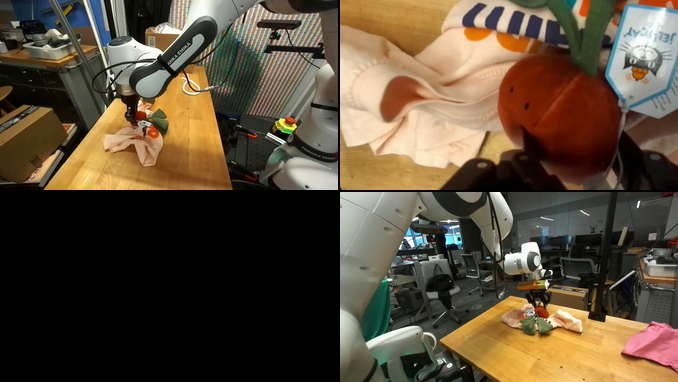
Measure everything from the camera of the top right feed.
[request] Give me the range from the camera to pixel x=389, y=11.
[A] 0.423 m [B] 0.221 m
[reply] B
[request] Depth reading at the red-orange plush toy at x=558, y=108?
[A] 0.128 m [B] 0.076 m
[reply] A
[request] Let me know the depth of the white tag at x=647, y=51.
[A] 0.129 m [B] 0.065 m
[reply] A
[request] For this image, determine the depth of pixel x=568, y=176.
[A] 0.086 m [B] 0.134 m
[reply] B
[request] Depth of the printed peach-beige cloth at x=449, y=92 minus depth of pixel x=605, y=134?
[A] 0.093 m [B] 0.054 m
[reply] B
[request] How far back from the lens is pixel x=667, y=74?
[A] 0.018 m [B] 0.129 m [C] 0.068 m [D] 0.035 m
[reply] B
